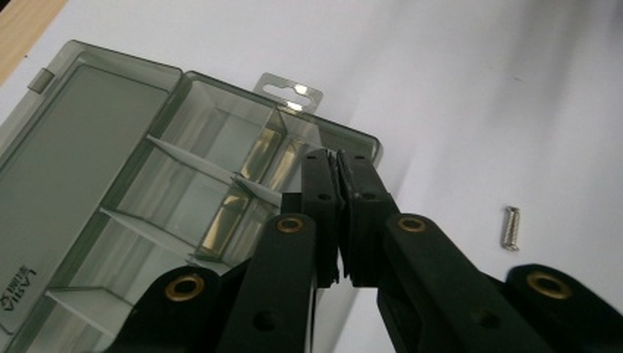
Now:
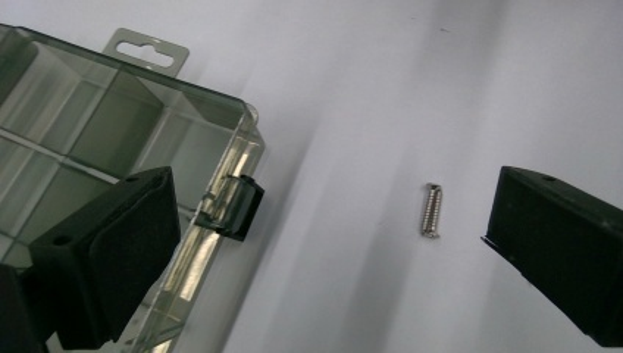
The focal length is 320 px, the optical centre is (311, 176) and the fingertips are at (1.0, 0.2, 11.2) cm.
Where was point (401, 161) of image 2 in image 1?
[484, 187]
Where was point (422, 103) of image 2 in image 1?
[499, 140]
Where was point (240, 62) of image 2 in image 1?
[345, 99]
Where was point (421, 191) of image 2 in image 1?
[501, 212]
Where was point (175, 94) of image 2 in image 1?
[307, 127]
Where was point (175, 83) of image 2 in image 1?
[319, 120]
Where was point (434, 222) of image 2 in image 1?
[514, 238]
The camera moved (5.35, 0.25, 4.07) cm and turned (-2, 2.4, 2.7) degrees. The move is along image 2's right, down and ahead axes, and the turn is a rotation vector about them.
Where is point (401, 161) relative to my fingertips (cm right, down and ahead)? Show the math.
Same point in image 1: (484, 187)
Lens distortion: small
Without the rotation = (484, 187) rotated by (2, -2.4, -2.7) degrees = (467, 168)
Disparity in x = 467 - 401 = 66 px
Pixels from centre = 467 - 311 = 156 px
Depth = (focal length * move right - pixels from centre * move ahead) / disparity = (320 * 5.35 - 156 * 4.07) / 66 = (1712 - 634.92) / 66 = 1077.08 / 66 = 16.3 cm
Right of the camera = (x - centre x) * depth / focal length = (401 - 311) * 16.3 / 320 = 4.6 cm
Down from the camera = (y - centre y) * depth / focal length = (161 - 176) * 16.3 / 320 = -0.8 cm
From the fingertips = (right, down, depth) - fingertips = (4.6, -0.8, 16.3) - (1.0, 0.2, 11.2) = (3.6, -1.0, 5.1) cm
If I closed now, would that point be between the fingertips? no
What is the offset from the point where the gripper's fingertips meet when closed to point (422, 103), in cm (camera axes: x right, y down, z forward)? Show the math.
Same point in image 1: (499, 140)
Lens distortion: small
Without the rotation = (499, 140) rotated by (2, -2.4, -2.7) degrees = (480, 121)
Disparity in x = 480 - 422 = 58 px
Pixels from centre = 480 - 311 = 169 px
Depth = (focal length * move right - pixels from centre * move ahead) / disparity = (320 * 5.35 - 169 * 4.07) / 58 = (1712 - 687.83) / 58 = 1024.17 / 58 = 17.7 cm
Right of the camera = (x - centre x) * depth / focal length = (422 - 311) * 17.7 / 320 = 6.1 cm
Down from the camera = (y - centre y) * depth / focal length = (103 - 176) * 17.7 / 320 = -4.0 cm
From the fingertips = (right, down, depth) - fingertips = (6.1, -4.0, 17.7) - (1.0, 0.2, 11.2) = (5.1, -4.2, 6.5) cm
If I closed now, would that point be between the fingertips? no
